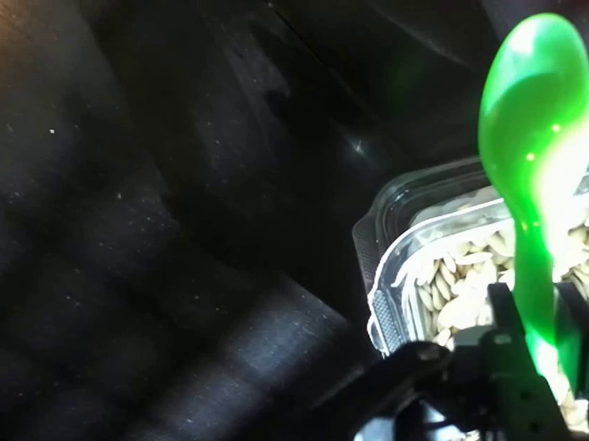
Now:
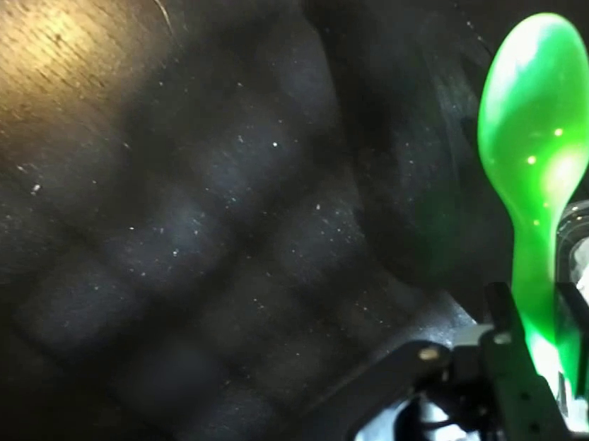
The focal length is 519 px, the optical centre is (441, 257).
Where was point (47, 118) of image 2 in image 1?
out of view
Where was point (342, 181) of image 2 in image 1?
[142, 167]
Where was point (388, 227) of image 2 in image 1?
[205, 211]
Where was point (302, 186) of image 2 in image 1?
[96, 174]
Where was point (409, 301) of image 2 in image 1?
[245, 286]
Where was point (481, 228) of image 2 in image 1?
[310, 206]
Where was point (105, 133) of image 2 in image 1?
out of view
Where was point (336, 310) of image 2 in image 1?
[165, 301]
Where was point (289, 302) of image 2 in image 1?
[108, 297]
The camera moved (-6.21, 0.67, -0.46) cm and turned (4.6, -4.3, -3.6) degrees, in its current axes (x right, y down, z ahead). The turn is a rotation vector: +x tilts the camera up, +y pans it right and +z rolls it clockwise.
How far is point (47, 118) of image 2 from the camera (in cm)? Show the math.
In image 1: out of view, so can't triangulate
Estimated depth ≈ 20.2 cm
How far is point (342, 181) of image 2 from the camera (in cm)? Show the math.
In image 1: (142, 167)
Lens distortion: small
Corrected for the turn = (142, 167) rotated by (-4.6, 4.3, 3.6) degrees = (199, 196)
Shift in x = 199 − 342 = -143 px
Pixels from centre = 199 − 441 = -242 px
Depth = (focal length × move right − pixels from centre × move ahead) / shift = (519 × (-6.21) − (-242) × (-0.46)) / (-143) = (-3222.99 − 111.32) / (-143) = -3334.31 / (-143) = 23.3 cm
